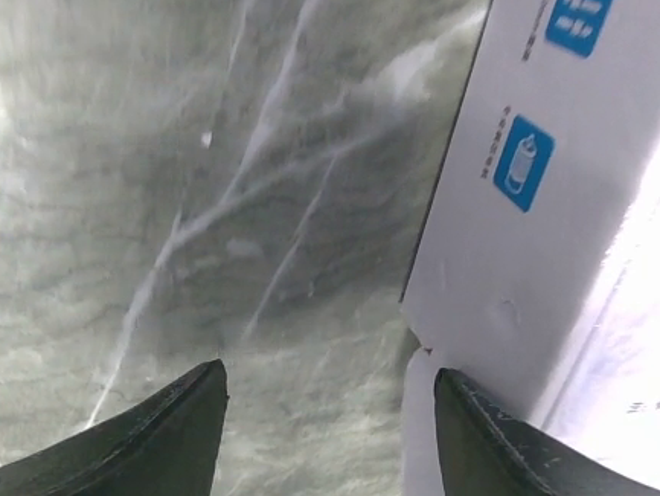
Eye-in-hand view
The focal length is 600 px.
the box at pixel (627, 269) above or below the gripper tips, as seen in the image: Above.
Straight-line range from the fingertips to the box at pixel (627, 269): 7 cm.
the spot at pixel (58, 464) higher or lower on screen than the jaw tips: Lower.
